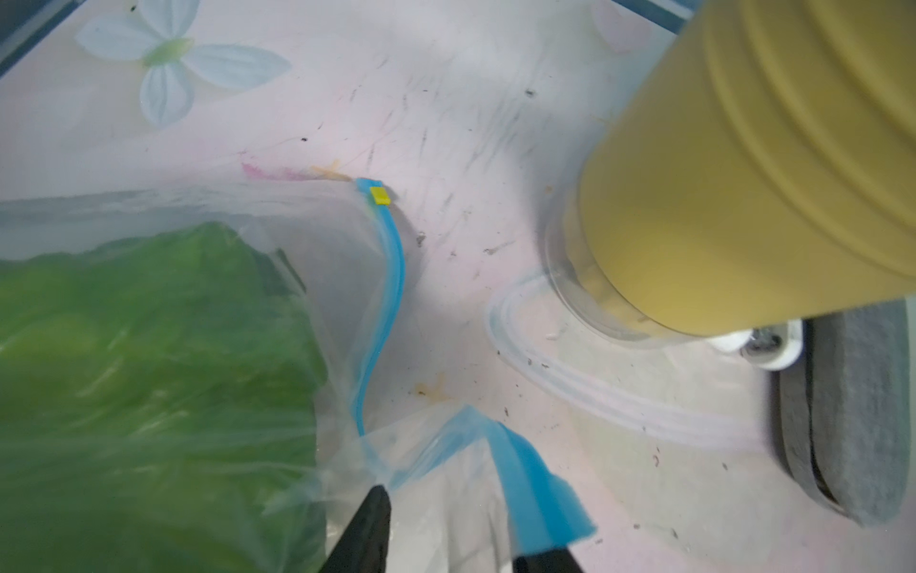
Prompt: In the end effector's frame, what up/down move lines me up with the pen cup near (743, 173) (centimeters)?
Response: 8.0cm up

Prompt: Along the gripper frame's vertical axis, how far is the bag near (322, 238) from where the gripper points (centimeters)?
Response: 4.0cm up

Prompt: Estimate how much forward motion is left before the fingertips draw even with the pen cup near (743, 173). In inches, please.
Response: About 1.0in

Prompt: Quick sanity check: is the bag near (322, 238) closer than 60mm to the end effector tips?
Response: No

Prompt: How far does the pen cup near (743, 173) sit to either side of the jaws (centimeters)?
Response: 7.5cm right

